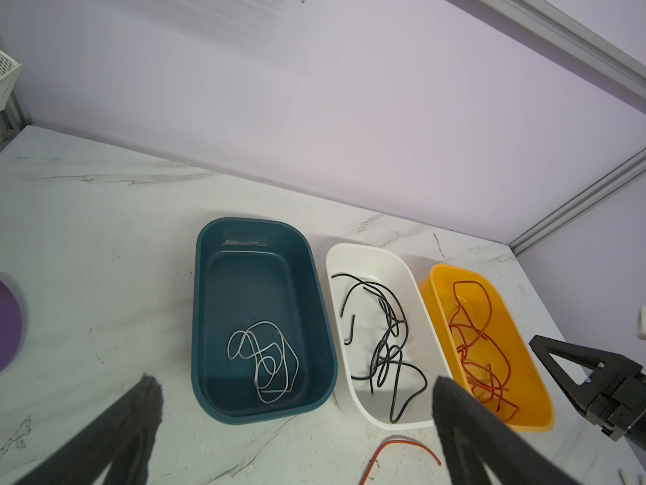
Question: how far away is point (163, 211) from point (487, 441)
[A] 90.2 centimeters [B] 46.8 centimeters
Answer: B

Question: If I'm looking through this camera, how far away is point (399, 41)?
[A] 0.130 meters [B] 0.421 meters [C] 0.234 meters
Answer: B

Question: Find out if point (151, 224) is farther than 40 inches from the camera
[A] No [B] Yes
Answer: A

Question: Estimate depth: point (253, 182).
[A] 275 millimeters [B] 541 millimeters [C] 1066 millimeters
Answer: B

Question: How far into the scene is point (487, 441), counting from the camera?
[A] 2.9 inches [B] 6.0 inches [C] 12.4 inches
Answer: A

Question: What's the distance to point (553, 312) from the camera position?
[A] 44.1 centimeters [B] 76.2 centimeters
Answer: B

